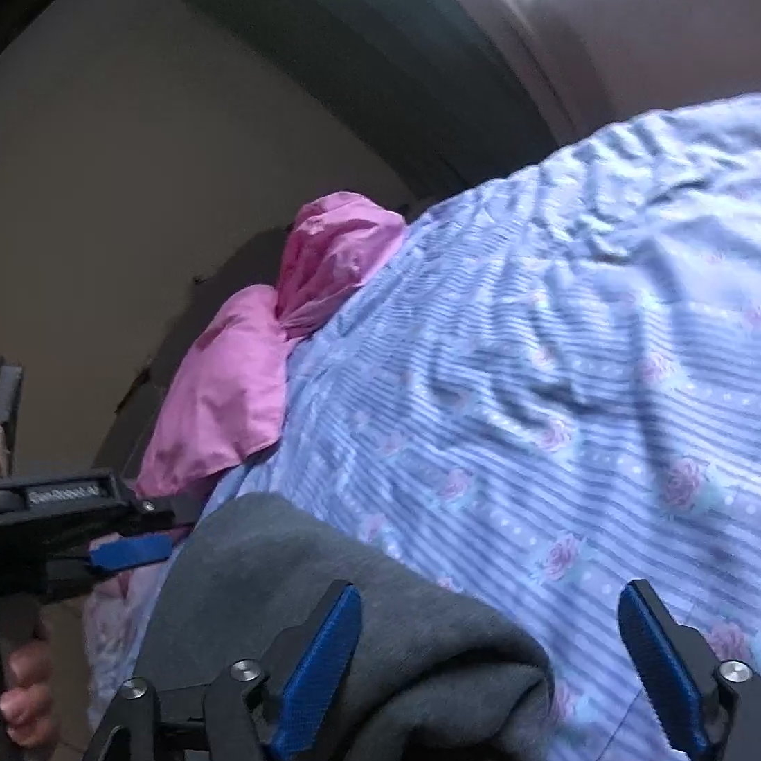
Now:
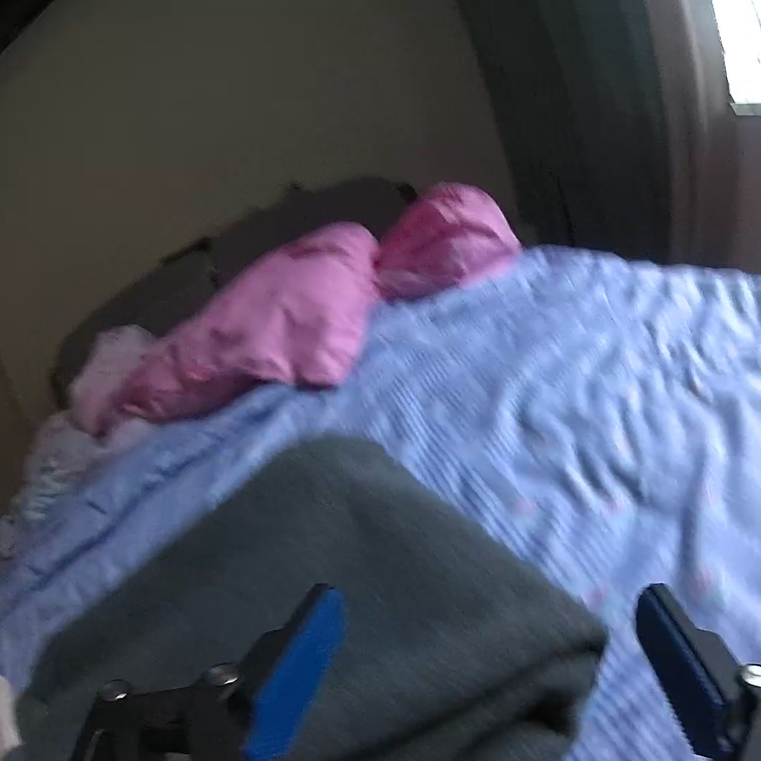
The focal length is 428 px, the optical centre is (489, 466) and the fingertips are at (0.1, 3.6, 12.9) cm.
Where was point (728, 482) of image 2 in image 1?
[679, 339]
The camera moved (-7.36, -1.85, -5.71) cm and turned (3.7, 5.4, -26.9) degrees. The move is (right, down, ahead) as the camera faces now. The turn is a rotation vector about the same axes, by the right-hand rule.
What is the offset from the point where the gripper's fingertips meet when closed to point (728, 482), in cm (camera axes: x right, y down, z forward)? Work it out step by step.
In image 1: (679, 339)
Lens distortion: too large to triangulate
Estimated depth ≈ 26.9 cm
Right of the camera ≈ 17.0 cm
Down from the camera ≈ 1.2 cm
Offset = (right, down, depth) − fingertips = (17.0, 1.2, 26.9) − (0.1, 3.6, 12.9) = (16.9, -2.4, 14.0) cm
Would closing now pinch that exact spot? no
